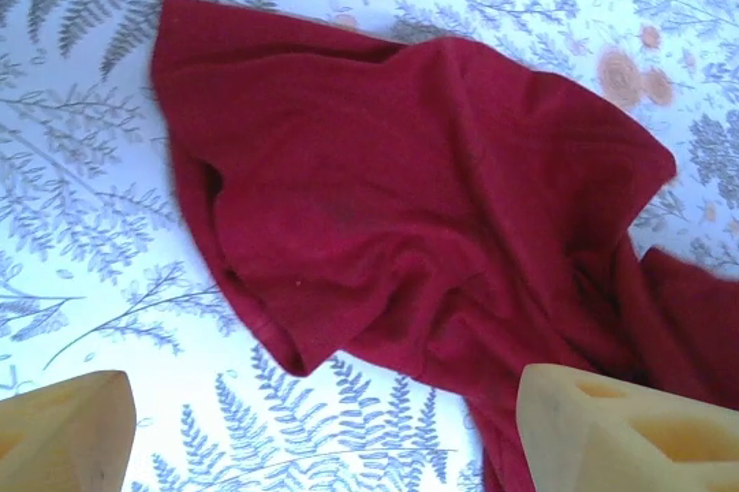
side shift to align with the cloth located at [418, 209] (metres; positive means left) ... -0.048
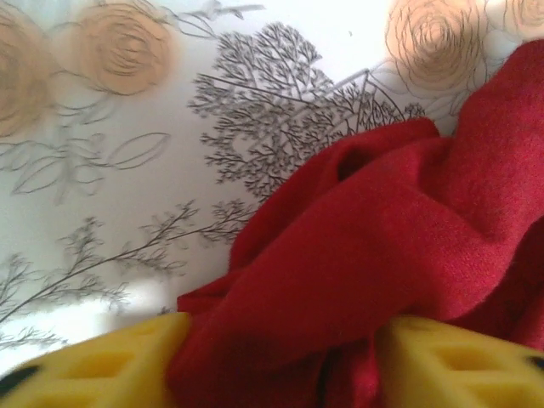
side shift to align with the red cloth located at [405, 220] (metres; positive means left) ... -0.028
